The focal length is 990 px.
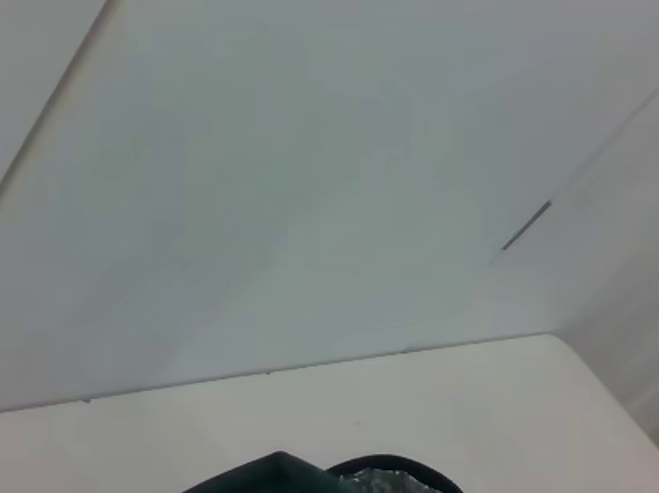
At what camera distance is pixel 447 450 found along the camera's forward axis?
64.2 centimetres

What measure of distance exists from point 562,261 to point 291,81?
1.311 ft

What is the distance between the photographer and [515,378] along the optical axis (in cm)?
76.4

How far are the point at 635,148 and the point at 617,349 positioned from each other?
0.46m

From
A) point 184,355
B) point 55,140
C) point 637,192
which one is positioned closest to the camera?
point 55,140

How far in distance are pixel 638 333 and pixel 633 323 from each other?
1.87 inches

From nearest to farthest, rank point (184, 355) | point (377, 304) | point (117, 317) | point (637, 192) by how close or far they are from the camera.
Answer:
point (117, 317)
point (184, 355)
point (377, 304)
point (637, 192)

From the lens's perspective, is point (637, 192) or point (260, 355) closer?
point (260, 355)

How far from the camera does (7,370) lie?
16.43 inches

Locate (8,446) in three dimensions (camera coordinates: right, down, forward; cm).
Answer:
(-14.1, 8.9, 43.1)

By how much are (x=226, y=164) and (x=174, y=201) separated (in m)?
0.03

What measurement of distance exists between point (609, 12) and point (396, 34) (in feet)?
0.44

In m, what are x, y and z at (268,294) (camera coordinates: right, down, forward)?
(-0.031, 0.024, 0.502)

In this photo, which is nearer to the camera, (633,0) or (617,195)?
(633,0)

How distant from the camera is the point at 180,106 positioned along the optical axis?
345mm

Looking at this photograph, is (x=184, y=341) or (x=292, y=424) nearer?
(x=184, y=341)

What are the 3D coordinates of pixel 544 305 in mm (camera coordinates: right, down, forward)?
(164, 45, 782)

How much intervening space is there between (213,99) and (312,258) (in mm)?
160

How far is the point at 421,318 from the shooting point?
0.66 m

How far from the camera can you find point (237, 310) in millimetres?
497

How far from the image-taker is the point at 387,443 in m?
0.61

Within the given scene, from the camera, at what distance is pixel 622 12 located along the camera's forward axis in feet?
1.55

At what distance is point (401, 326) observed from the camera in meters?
0.65
